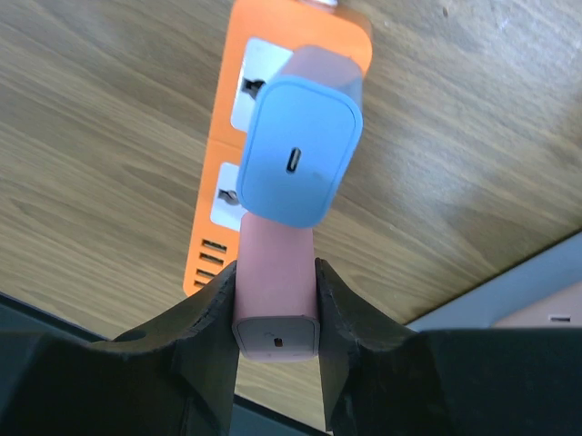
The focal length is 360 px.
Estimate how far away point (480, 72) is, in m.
0.139
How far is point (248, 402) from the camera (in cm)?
33.2
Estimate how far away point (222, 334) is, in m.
0.103
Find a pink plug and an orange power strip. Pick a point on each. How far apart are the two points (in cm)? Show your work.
Pink plug: at (275, 324), depth ≈ 11.1 cm
Orange power strip: at (289, 24), depth ≈ 11.3 cm
Gap across the image ≈ 9.4 cm
Depth gap = 11.3 − 11.1 = 0.2 cm
Straight-line distance = √(gap across the image² + depth gap²) = √(9.4² + 0.2²) = 9.4 cm
